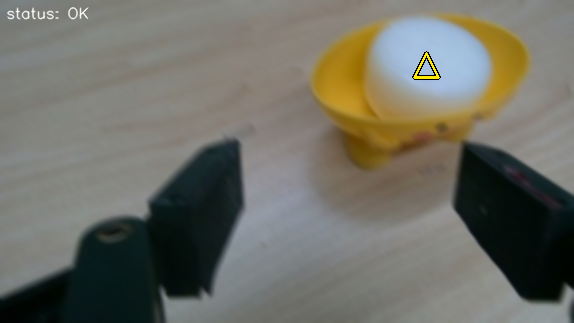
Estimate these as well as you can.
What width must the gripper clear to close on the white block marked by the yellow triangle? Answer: About 6.4 cm
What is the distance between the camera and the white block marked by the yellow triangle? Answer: About 16.0 cm
